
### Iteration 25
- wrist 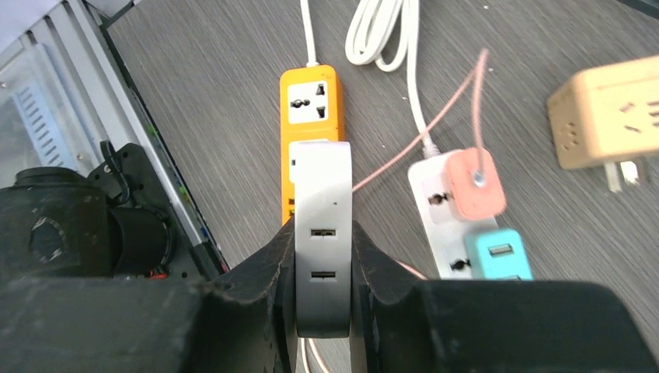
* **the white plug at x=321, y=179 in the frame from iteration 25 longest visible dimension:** 6.3 centimeters

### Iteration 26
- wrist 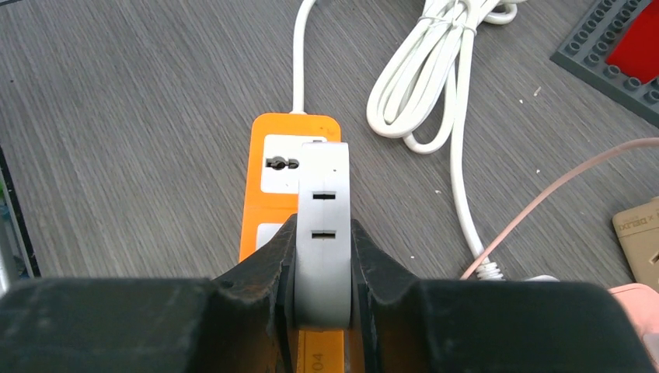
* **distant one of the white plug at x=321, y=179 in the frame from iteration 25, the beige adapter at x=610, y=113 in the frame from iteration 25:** the beige adapter
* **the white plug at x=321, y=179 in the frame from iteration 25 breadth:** 1.7 centimeters
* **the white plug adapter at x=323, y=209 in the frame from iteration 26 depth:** 10.6 centimeters
